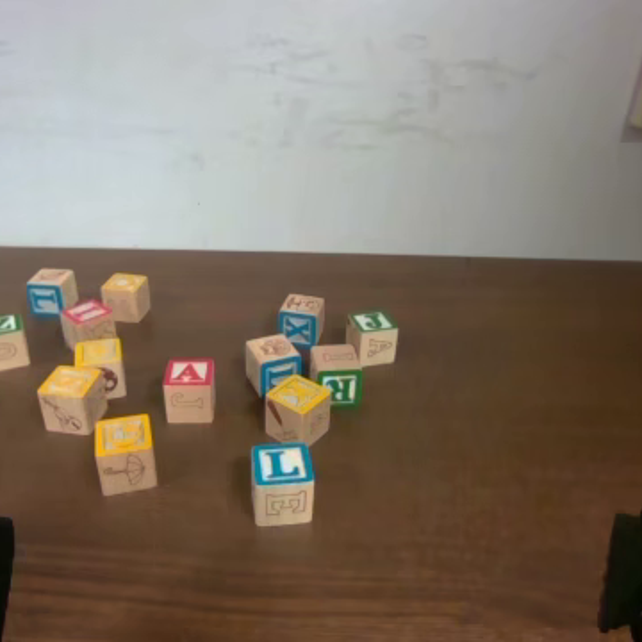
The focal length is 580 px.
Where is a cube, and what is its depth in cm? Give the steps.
Location: (280, 460)
Edges: (283, 444), (283, 525)
Span in the image = 525 - 444 = 81 px
Real span ≈ 4.2 cm
Depth = focal length * real span / span in the image = 580 * 4.2 / 81 = 30.1 cm
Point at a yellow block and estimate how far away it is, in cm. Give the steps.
Location: (123, 436)
Edges: (95, 439), (149, 431)
Span in the image = sqrt((149 - 95)^2 + (439 - 431)^2) = 55 px
Real span ≈ 3.0 cm
Depth = focal length * real span / span in the image = 580 * 3.0 / 55 = 31.6 cm
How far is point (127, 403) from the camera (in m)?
0.398
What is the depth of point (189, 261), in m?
0.610
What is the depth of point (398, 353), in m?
0.460
